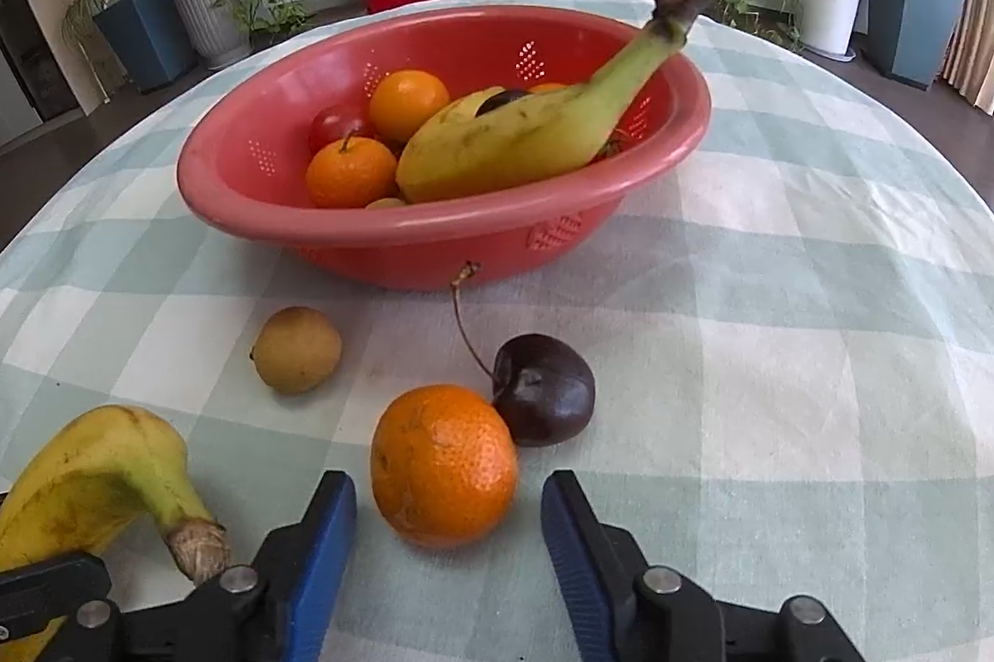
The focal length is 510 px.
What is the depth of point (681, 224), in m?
0.181
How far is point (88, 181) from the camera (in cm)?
31.3
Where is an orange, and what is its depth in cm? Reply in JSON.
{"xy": [440, 454], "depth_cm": 10.9}
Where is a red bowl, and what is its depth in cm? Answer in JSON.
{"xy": [246, 158], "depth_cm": 18.1}
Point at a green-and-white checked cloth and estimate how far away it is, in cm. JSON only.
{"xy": [842, 402], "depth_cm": 12.5}
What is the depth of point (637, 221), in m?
0.184
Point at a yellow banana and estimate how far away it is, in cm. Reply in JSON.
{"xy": [116, 466], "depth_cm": 10.6}
